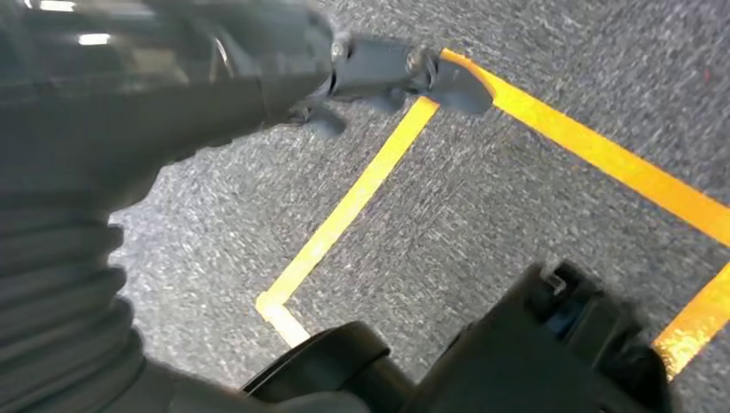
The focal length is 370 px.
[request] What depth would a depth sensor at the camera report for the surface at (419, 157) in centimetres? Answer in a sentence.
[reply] Measured from the camera, the surface at (419, 157) is 59.3 centimeters away.
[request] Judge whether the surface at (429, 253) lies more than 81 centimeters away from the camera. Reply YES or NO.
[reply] NO
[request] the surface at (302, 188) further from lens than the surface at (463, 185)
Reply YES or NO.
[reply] YES
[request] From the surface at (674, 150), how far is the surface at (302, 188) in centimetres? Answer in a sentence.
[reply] The direct distance between the surface at (674, 150) and the surface at (302, 188) works out to 54.5 centimeters.
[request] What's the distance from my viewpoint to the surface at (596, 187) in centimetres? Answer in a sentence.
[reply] The camera is separated from the surface at (596, 187) by 49.8 centimeters.
